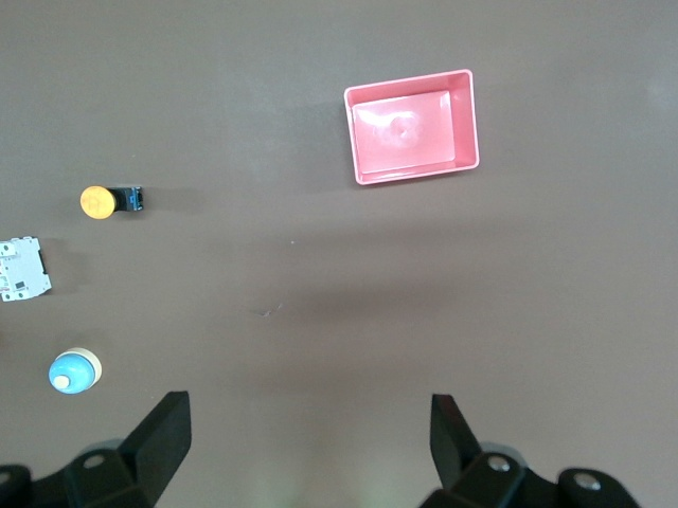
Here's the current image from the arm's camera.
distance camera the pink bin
About 52.9 centimetres
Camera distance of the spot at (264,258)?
About 56.9 centimetres
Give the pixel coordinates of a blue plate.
Not in frame
